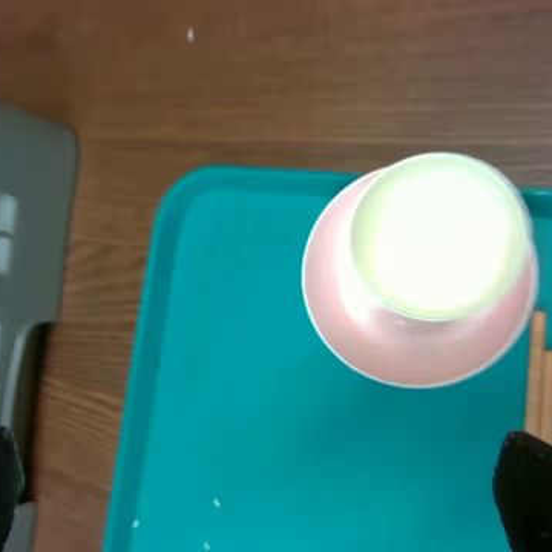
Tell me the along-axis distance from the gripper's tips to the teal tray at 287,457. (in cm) 18.2
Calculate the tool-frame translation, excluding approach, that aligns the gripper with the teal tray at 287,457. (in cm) 2.1 to the right, then 18.1 down
